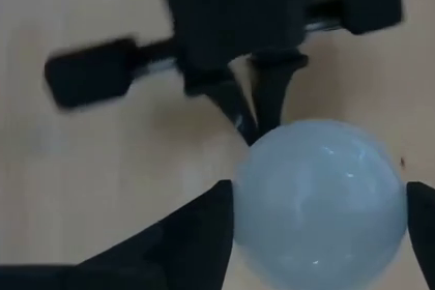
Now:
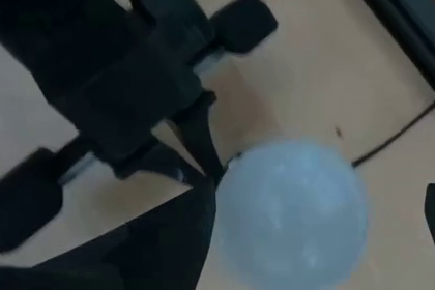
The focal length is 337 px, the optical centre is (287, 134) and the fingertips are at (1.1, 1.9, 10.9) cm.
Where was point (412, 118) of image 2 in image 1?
out of view
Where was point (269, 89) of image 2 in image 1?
[357, 87]
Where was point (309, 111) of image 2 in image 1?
[385, 126]
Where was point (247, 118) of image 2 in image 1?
[322, 104]
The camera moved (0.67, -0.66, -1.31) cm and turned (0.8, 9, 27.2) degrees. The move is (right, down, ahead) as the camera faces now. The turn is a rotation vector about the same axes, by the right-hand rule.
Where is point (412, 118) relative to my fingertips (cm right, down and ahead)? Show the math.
In image 1: out of view, so can't triangulate
Depth by eye ≈ 26.9 cm
Right of the camera = (x - centre x) × depth / focal length = (412 - 287) × 26.9 / 337 = 10.0 cm
Down from the camera = (y - centre y) × depth / focal length = (118 - 134) × 26.9 / 337 = -1.3 cm
From the fingertips = (right, down, depth) - fingertips = (10.0, -1.3, 26.9) - (1.1, 1.9, 10.9) = (8.9, -3.2, 16.0) cm
Would the fingertips close on that exact spot? no
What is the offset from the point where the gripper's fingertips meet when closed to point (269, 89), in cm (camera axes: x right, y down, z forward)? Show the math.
In image 1: (357, 87)
Lens distortion: small
With the camera's turn undone = (357, 87) rotated by (-0.8, -9, -27.2) degrees = (277, 78)
Disparity in y = 78 - 89 = -11 px
Pixels from centre = 78 - 134 = -56 px
Depth = (focal length × move down - pixels from centre × move ahead) / disparity = (337 × (-0.66) - (-56) × (-1.31)) / (-11) = (-222.42 - 73.36) / (-11) = -295.78 / (-11) = 26.9 cm
Right of the camera = (x - centre x) × depth / focal length = (269 - 287) × 26.9 / 337 = -1.4 cm
Down from the camera = (y - centre y) × depth / focal length = (89 - 134) × 26.9 / 337 = -3.6 cm
From the fingertips = (right, down, depth) - fingertips = (-1.4, -3.6, 26.9) - (1.1, 1.9, 10.9) = (-2.5, -5.5, 16.0) cm
Would the fingertips close on that exact spot? no
